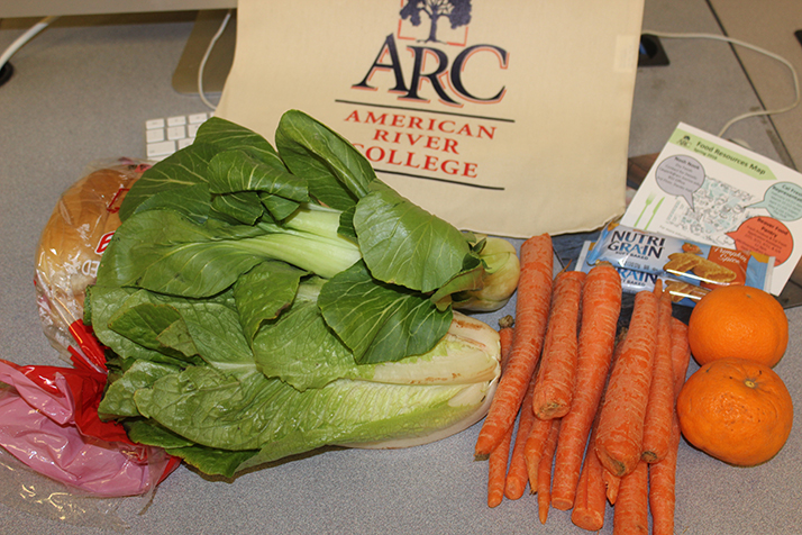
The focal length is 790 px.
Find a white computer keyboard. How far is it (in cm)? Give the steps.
Position in the image: (171, 134)
Opposite edges: (146, 146), (210, 112)
Size in the image = sqrt((210 - 146)^2 + (146 - 112)^2) = 72 px
Physical size: about 6.9 cm
Depth = focal length * physical size / size in the image = 790 * 6.9 / 72 = 75.7 cm
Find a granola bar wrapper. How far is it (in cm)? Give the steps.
Position in the image: (679, 261)
Opposite edges: (589, 247), (771, 277)
Size in the image = sqrt((771 - 589)^2 + (277 - 247)^2) = 184 px
Physical size: about 14.6 cm
Depth = focal length * physical size / size in the image = 790 * 14.6 / 184 = 62.7 cm
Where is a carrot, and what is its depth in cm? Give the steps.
Position in the image: (588, 377)
Opposite edges: (561, 507), (608, 264)
Size in the image = sqrt((608 - 561)^2 + (507 - 264)^2) = 248 px
Physical size: about 17.8 cm
Depth = focal length * physical size / size in the image = 790 * 17.8 / 248 = 56.7 cm
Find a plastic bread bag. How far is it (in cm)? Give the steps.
Position in the image: (79, 246)
Opposite edges: (47, 336), (108, 163)
Size in the image = sqrt((108 - 47)^2 + (336 - 163)^2) = 183 px
Physical size: about 13.9 cm
Depth = focal length * physical size / size in the image = 790 * 13.9 / 183 = 60.0 cm
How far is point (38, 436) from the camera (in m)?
0.554
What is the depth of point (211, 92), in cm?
79.8
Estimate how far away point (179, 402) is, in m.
0.510
